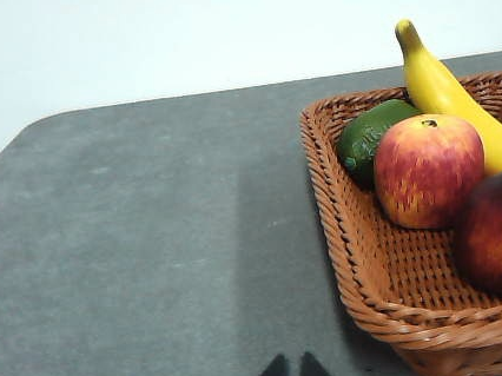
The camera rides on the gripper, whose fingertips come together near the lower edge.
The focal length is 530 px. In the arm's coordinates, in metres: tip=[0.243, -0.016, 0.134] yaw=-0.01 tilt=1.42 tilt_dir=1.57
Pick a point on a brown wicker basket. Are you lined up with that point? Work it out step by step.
Brown wicker basket: at (475, 323)
Where the gripper would land if lowered vertically: below the image
Gap right in the image ≈ 0.064 m
Gap up in the image ≈ 0.073 m
Image right, in the arm's axes = (cos(yaw), sin(yaw)) = (cos(-0.01), sin(-0.01)) = (1.000, -0.010)
Image up, in the arm's axes = (-sin(yaw), cos(yaw)) = (0.010, 1.000)
Move = gap right · image right + gap up · image up = 0.064 · (1.000, -0.010) + 0.073 · (0.010, 1.000) = (0.065, 0.072) m
Target = tip + move = (0.243, -0.016) + (0.065, 0.072) = (0.308, 0.056) m
Length of the move = √(0.065² + 0.072²) = 0.097 m
Lined up (within 0.02 m)? 0.097 ≥ 0.02, so no
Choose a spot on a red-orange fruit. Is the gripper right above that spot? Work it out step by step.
Red-orange fruit: at (428, 169)
Where the gripper would land if lowered vertically: below the image
Gap right in the image ≈ 0.075 m
Gap up in the image ≈ 0.206 m
Image right, in the arm's axes = (cos(yaw), sin(yaw)) = (cos(-0.01), sin(-0.01)) = (1.000, -0.010)
Image up, in the arm's axes = (-sin(yaw), cos(yaw)) = (0.010, 1.000)
Move = gap right · image right + gap up · image up = 0.075 · (1.000, -0.010) + 0.206 · (0.010, 1.000) = (0.077, 0.205) m
Target = tip + move = (0.243, -0.016) + (0.077, 0.205) = (0.320, 0.189) m
Length of the move = √(0.077² + 0.205²) = 0.219 m
Lined up (within 0.02 m)? 0.219 ≥ 0.02, so no
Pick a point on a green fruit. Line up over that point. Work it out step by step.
Green fruit: at (369, 136)
Where the gripper would land if lowered vertically: below the image
Gap right in the image ≈ 0.049 m
Gap up in the image ≈ 0.279 m
Image right, in the arm's axes = (cos(yaw), sin(yaw)) = (cos(-0.01), sin(-0.01)) = (1.000, -0.010)
Image up, in the arm's axes = (-sin(yaw), cos(yaw)) = (0.010, 1.000)
Move = gap right · image right + gap up · image up = 0.049 · (1.000, -0.010) + 0.279 · (0.010, 1.000) = (0.052, 0.279) m
Target = tip + move = (0.243, -0.016) + (0.052, 0.279) = (0.295, 0.263) m
Length of the move = √(0.052² + 0.279²) = 0.284 m
Lined up before moving (within 0.02 m)? 0.284 ≥ 0.02, so no
